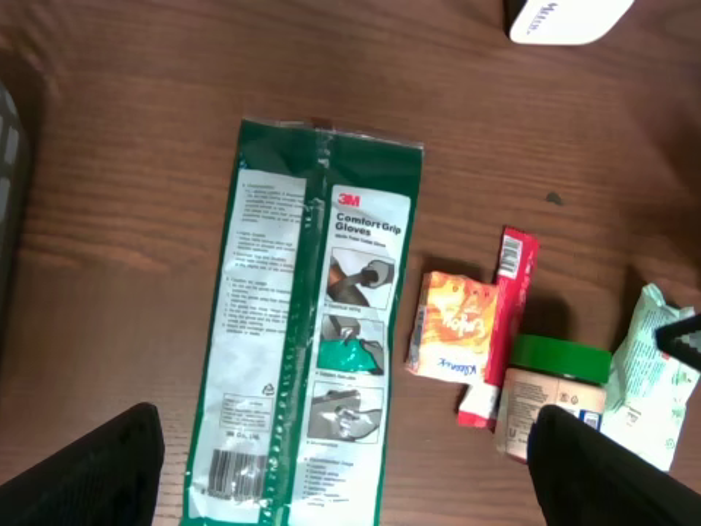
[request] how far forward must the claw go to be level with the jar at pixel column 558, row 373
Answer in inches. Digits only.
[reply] 7.0
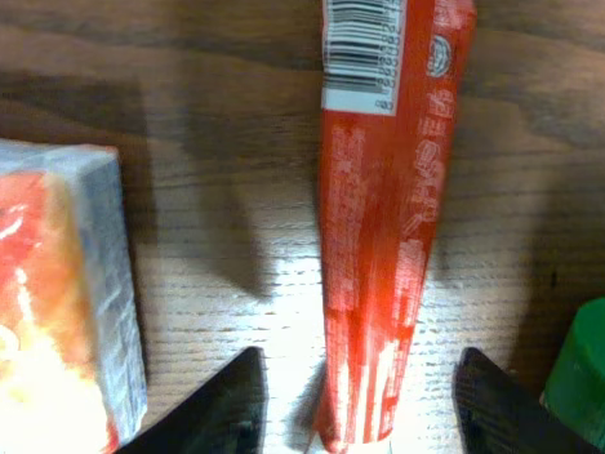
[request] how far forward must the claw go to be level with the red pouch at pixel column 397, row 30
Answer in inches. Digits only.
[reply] 0.6
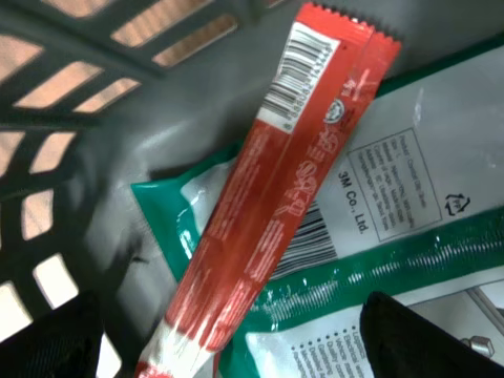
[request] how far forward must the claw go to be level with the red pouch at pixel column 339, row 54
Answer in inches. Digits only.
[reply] 1.6
